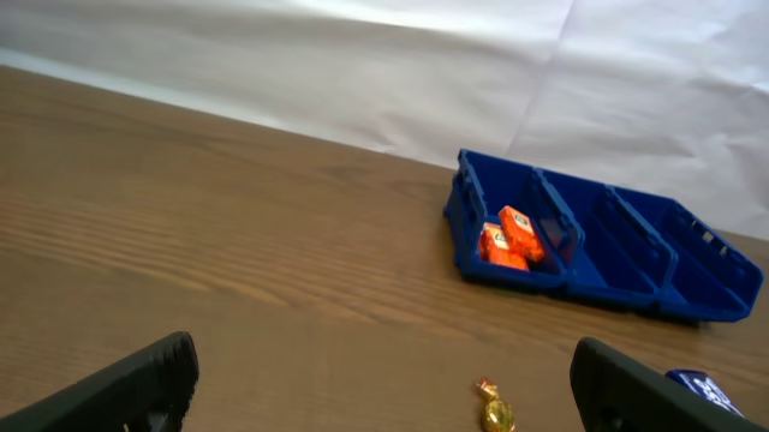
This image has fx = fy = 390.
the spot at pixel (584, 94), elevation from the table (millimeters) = 157
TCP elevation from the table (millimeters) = 166
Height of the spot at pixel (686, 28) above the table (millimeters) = 263
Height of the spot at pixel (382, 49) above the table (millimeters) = 149
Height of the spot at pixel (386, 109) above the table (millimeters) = 70
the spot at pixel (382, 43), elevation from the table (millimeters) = 156
